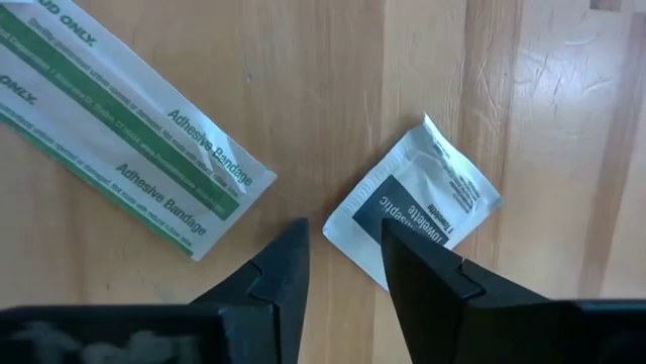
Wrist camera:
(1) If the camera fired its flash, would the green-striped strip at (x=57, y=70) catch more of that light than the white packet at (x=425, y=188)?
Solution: Yes
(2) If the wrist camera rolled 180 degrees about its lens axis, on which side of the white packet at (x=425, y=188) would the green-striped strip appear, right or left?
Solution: Right
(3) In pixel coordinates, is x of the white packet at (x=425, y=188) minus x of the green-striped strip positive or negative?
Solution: Positive
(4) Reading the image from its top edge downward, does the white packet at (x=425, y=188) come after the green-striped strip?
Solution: Yes
